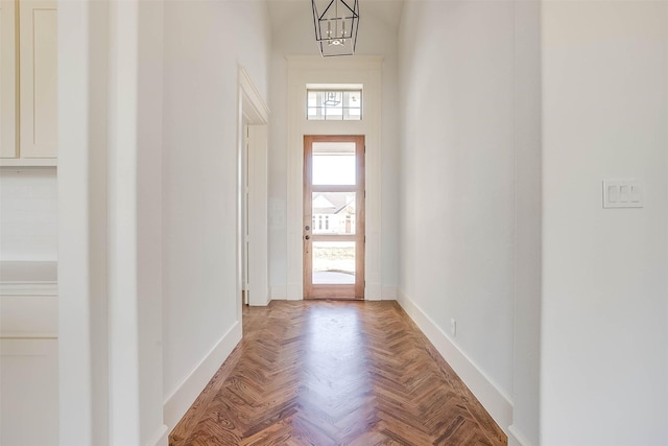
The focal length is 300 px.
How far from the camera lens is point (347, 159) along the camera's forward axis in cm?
445

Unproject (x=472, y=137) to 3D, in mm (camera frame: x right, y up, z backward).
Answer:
(919, 569, -2027)

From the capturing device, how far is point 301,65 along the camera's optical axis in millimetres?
4379

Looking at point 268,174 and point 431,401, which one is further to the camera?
point 268,174

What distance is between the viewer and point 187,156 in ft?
6.08

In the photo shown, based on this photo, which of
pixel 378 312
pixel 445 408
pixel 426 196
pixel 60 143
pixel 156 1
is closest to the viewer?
pixel 60 143

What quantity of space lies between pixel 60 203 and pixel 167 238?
52 centimetres

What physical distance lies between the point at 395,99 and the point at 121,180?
155 inches

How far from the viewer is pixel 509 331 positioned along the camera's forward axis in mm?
1605

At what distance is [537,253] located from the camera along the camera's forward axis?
127cm

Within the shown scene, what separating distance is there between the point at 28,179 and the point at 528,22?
2.55m

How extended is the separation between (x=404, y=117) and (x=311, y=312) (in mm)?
2759

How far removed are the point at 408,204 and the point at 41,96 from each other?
3.28 meters

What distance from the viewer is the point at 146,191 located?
4.27 feet

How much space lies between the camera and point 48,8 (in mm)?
1501

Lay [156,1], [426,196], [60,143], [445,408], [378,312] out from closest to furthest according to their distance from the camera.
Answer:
[60,143] < [156,1] < [445,408] < [426,196] < [378,312]

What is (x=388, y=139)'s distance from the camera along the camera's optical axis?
14.4 feet

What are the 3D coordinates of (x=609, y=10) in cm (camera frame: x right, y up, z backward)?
(113, 87, -125)

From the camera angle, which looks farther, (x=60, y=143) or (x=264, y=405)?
(x=264, y=405)

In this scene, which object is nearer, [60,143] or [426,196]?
[60,143]

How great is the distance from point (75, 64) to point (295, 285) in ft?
11.7

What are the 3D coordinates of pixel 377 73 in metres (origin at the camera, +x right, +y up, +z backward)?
(0.62, 2.15, -4.39)

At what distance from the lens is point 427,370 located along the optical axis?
228 centimetres
